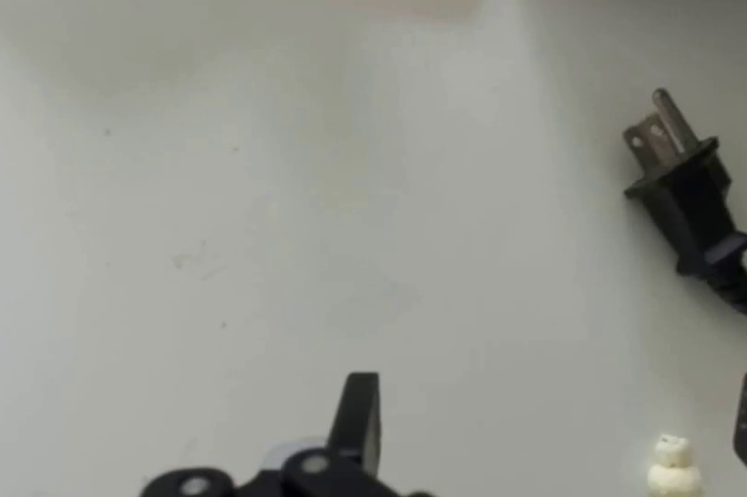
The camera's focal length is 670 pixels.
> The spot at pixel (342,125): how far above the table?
0.0 centimeters
